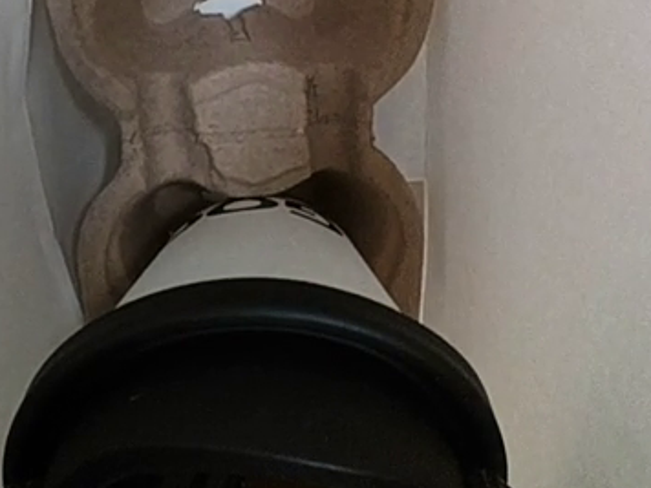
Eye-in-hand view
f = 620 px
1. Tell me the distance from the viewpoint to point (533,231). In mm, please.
166 millimetres
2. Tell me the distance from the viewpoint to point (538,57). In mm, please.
158 millimetres
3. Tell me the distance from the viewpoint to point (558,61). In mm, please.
154 millimetres
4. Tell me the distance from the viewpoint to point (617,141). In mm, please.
145 millimetres
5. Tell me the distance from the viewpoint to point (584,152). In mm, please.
152 millimetres
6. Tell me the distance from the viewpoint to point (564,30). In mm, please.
152 millimetres
